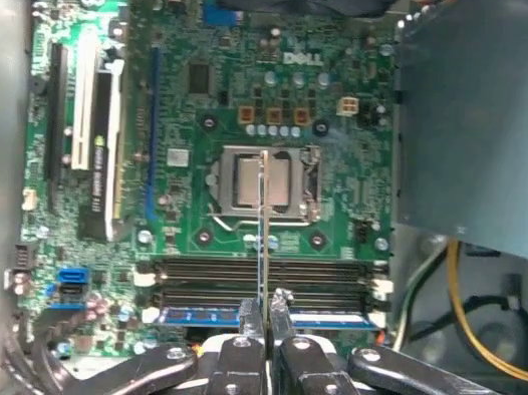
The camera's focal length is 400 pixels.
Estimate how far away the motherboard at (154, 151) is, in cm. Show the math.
Physical size: about 24.3 cm
Endpoints: (27, 148), (392, 158)
Size in the image = sqrt((392 - 27)^2 + (158 - 148)^2) = 365 px
Distance from the camera = focal length * physical size / size in the image = 400 * 24.3 / 365 = 26.6 cm
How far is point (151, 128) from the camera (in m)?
0.255
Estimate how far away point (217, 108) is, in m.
0.266
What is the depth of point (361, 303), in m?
0.253
